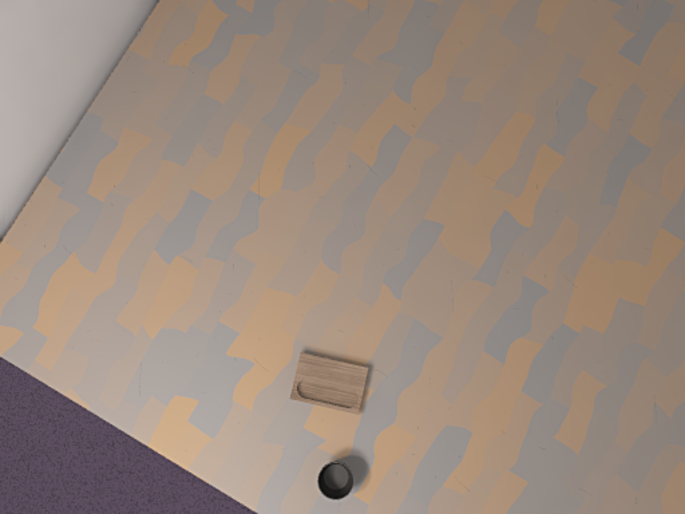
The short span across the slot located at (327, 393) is 0.026 m.
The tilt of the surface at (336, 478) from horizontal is 0 deg.
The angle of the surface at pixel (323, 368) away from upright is 90 deg.
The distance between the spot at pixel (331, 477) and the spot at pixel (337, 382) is 0.126 m.
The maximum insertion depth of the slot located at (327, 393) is 0.007 m.
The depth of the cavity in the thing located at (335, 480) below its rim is 0.033 m.
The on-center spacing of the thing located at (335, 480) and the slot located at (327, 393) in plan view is 0.111 m.
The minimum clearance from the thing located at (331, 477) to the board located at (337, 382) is 0.064 m.
